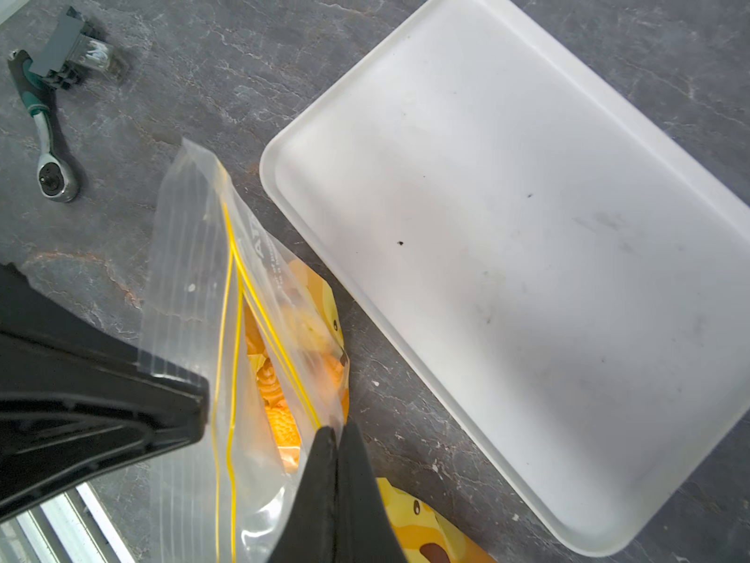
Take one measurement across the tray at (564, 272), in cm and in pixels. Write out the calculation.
True size ≈ 27.6 cm
Opposite edges: (416, 371), (673, 142)
Size in the image = sqrt((673 - 416)^2 + (371 - 142)^2) = 344 px
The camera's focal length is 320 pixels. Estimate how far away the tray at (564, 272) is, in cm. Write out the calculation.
Distance = focal length * true size / size in the image = 320 * 27.6 / 344 = 25.7 cm
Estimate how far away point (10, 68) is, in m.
0.297
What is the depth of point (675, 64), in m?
0.282
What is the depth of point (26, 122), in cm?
30.7
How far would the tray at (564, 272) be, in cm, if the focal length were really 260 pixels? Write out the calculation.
Distance = focal length * true size / size in the image = 260 * 27.6 / 344 = 20.9 cm
